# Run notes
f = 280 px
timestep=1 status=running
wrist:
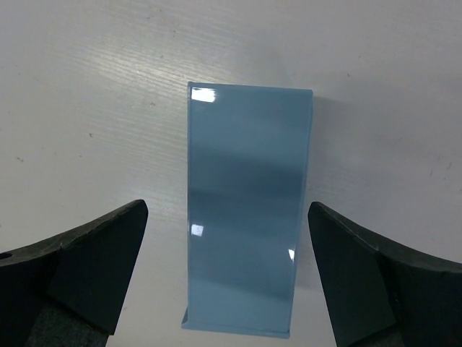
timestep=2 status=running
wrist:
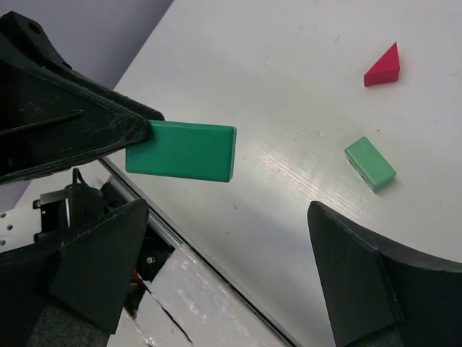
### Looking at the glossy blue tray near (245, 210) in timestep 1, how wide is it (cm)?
About 7.1 cm

